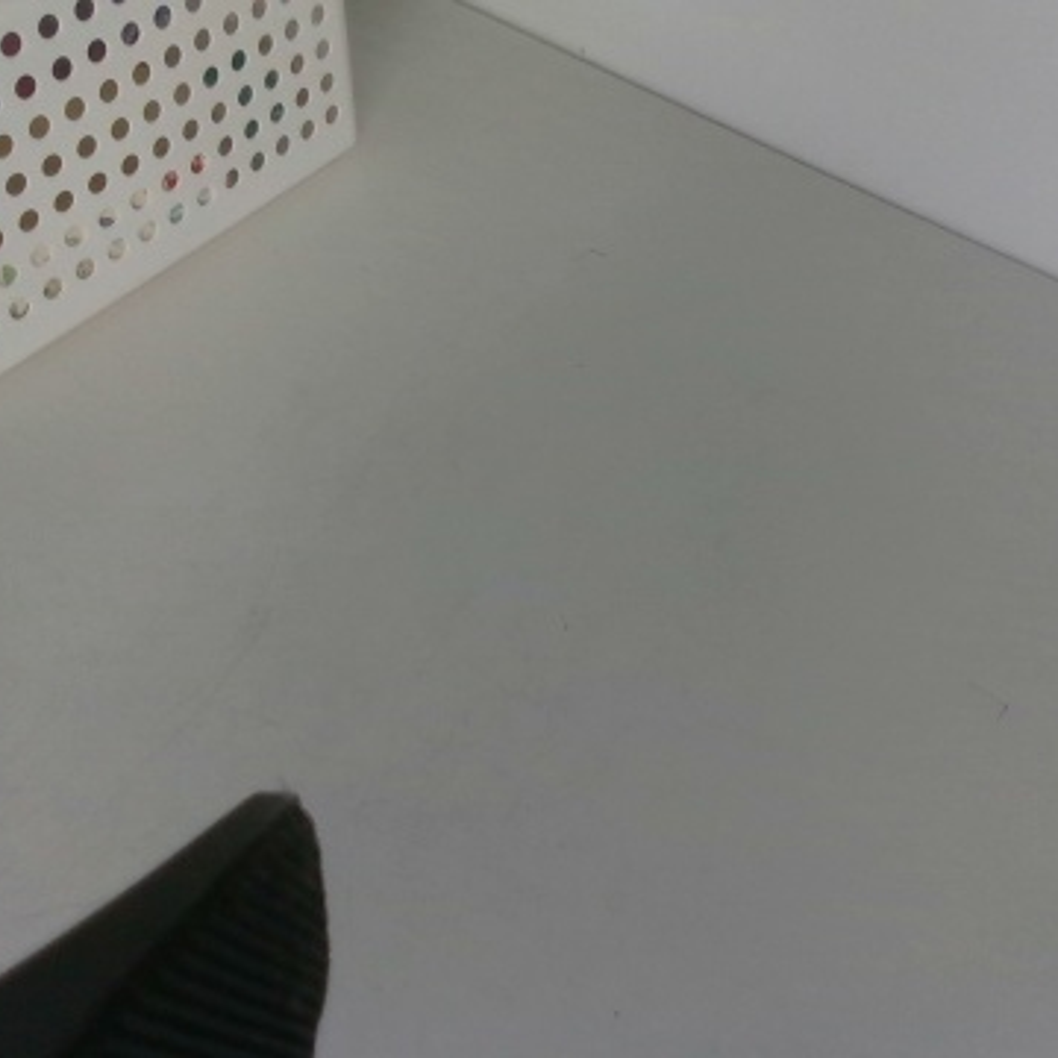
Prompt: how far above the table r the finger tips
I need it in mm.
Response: 240 mm

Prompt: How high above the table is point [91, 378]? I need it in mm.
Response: 0 mm

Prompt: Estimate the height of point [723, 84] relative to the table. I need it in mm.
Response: 37 mm

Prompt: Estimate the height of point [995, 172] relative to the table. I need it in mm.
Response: 47 mm

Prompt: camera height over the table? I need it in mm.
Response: 349 mm

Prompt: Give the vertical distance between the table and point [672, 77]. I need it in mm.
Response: 30 mm

